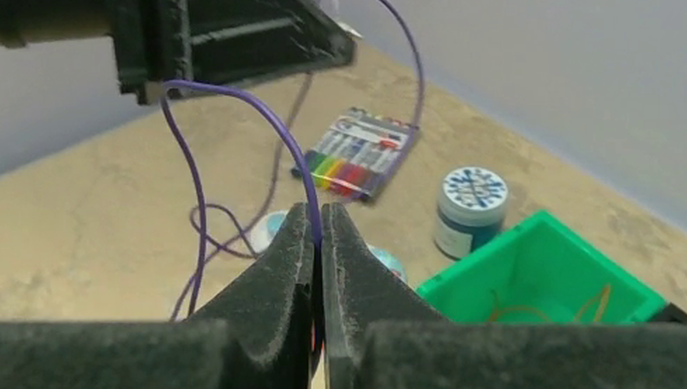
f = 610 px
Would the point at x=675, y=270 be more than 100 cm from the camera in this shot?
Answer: nope
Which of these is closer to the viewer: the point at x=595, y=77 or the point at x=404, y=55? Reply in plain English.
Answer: Looking at the point at x=595, y=77 and the point at x=404, y=55, the camera sits closer to the point at x=595, y=77.
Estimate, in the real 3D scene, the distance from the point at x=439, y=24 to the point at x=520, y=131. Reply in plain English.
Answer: The estimated distance from the point at x=520, y=131 to the point at x=439, y=24 is 17.3 cm.
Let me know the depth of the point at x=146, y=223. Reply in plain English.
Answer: In camera coordinates, the point at x=146, y=223 has a depth of 63.9 cm.
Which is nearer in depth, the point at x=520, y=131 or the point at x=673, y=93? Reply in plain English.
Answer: Of the point at x=520, y=131 and the point at x=673, y=93, the lower depth value goes to the point at x=673, y=93.
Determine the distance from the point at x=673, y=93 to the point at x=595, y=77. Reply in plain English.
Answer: The distance separating the point at x=673, y=93 and the point at x=595, y=77 is roughly 8.1 cm.
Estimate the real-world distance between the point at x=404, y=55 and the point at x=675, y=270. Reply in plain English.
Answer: The distance of the point at x=404, y=55 from the point at x=675, y=270 is about 44.3 cm.
